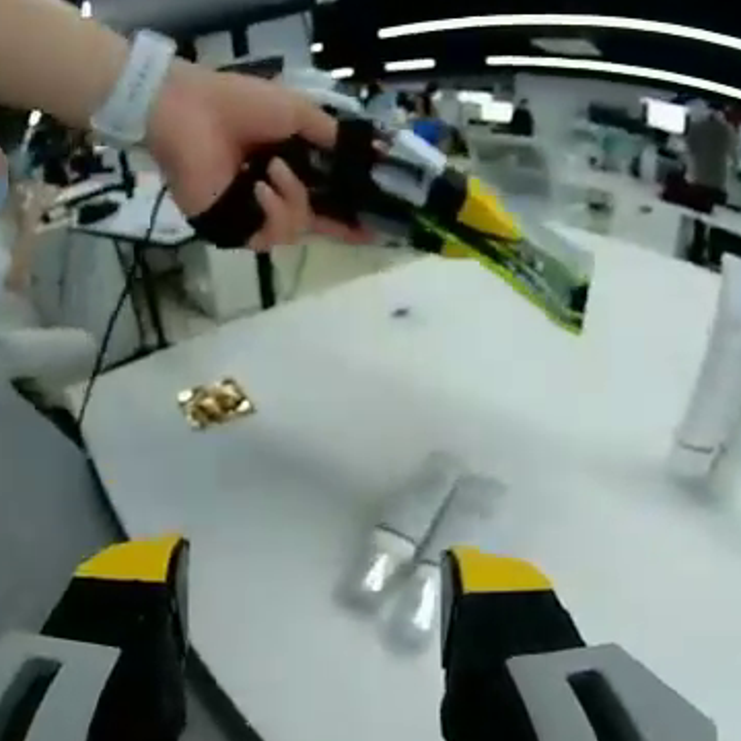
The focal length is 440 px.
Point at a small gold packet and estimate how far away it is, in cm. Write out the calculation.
Position in the image: (210, 404)
Endpoints: (183, 412), (246, 394)
Size in pixels = √((246 − 183)² + (412 − 394)²) = 66 px
Actual size ≈ 6.5 cm
Distance = focal length × actual size / size in pixels = 440 × 6.5 / 66 = 43.3 cm
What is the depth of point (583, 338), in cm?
47.4
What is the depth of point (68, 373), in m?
1.217
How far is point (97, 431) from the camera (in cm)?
38.5
